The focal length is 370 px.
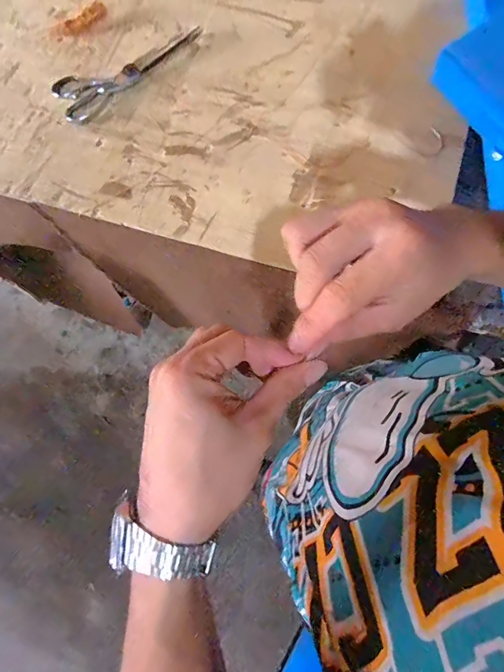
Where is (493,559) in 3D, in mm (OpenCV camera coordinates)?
(115, 107, 177)

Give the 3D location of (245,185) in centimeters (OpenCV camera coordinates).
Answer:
(-1.0, -22.2, 54.8)

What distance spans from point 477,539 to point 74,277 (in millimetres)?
1307

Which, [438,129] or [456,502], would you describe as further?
[438,129]

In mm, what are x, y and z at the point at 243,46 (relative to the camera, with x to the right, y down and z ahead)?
(-13, -459, 588)

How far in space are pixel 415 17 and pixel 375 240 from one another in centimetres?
66.8

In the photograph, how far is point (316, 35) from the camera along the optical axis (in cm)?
59.0

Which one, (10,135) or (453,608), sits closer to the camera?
(453,608)

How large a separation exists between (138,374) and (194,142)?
978 mm

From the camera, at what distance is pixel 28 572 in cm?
139.6

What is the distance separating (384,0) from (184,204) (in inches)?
18.19

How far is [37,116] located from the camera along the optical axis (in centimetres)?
58.6

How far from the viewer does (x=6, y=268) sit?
1.15m

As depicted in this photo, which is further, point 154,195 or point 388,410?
point 154,195

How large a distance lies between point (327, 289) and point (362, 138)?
0.48 metres

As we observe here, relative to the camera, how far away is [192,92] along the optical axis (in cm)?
58.1

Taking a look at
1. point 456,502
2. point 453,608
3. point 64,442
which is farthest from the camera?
point 64,442

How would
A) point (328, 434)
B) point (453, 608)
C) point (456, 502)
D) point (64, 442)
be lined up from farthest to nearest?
point (64, 442) > point (328, 434) > point (456, 502) > point (453, 608)

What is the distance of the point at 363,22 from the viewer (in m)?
0.59

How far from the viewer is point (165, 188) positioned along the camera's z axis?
54.9cm

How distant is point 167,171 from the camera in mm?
553

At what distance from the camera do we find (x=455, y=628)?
0.17 meters

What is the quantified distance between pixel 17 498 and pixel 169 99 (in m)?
1.49
